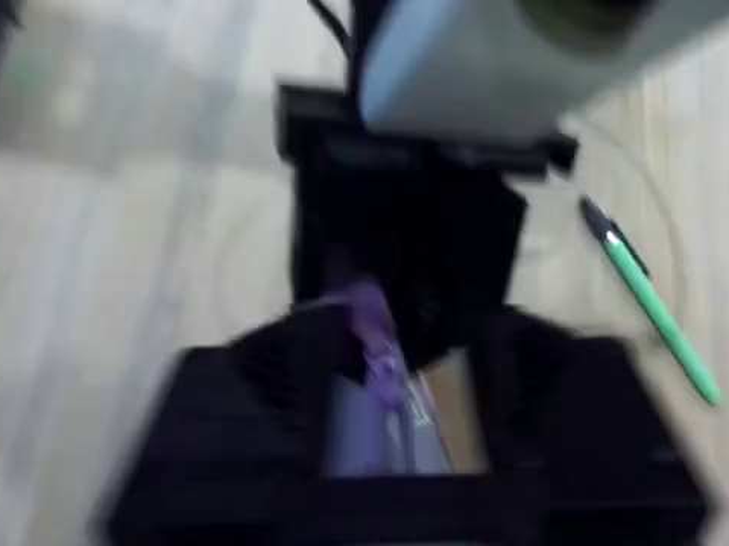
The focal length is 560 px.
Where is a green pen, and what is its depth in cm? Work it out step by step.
Location: (629, 266)
Edges: (583, 197), (719, 402)
Span in pixels = sqrt((719 - 583)^2 + (402 - 197)^2) = 246 px
Actual span: about 14.7 cm
Depth = focal length * actual span / span in pixels = 560 * 14.7 / 246 = 33.5 cm
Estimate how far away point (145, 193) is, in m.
0.340
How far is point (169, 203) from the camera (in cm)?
34.0
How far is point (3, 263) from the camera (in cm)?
32.1
